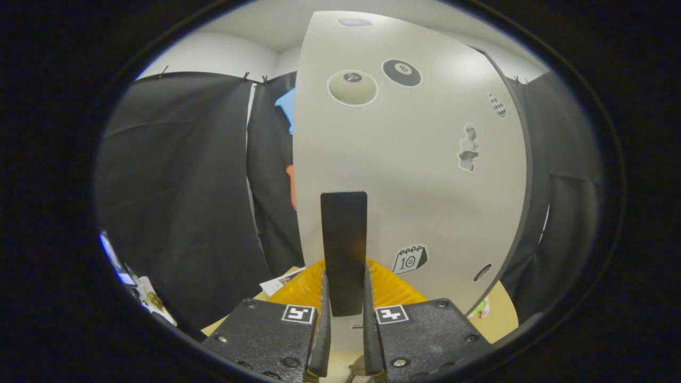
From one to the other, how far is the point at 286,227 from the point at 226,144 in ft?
2.13

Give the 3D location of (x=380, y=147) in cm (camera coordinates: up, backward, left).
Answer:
(5.1, -14.5, -3.1)

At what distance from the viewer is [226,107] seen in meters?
0.72

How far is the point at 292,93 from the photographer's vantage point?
0.80m

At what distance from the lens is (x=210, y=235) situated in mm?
736

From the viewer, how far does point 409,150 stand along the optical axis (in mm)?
147

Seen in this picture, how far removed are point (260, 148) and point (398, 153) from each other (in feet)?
3.14

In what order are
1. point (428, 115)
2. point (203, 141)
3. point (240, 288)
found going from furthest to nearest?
point (240, 288), point (203, 141), point (428, 115)

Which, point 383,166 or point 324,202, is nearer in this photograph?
point 324,202

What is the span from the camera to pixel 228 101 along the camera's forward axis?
0.72 m

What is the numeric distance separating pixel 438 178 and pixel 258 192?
0.97 m

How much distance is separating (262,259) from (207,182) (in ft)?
2.07

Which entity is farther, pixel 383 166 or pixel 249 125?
pixel 249 125

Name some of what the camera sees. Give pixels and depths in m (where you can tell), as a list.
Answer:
- printed paper (279, 282): 0.597 m
- white shoe cabinet door (409, 175)
- flat handle (343, 250): 0.115 m
- eight-ball sticker (401, 72)

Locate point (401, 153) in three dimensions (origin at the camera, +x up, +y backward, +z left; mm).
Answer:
(46, -147, -50)

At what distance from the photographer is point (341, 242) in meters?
0.11

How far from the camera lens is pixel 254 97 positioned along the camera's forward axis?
853 millimetres

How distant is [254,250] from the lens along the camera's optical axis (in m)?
0.92
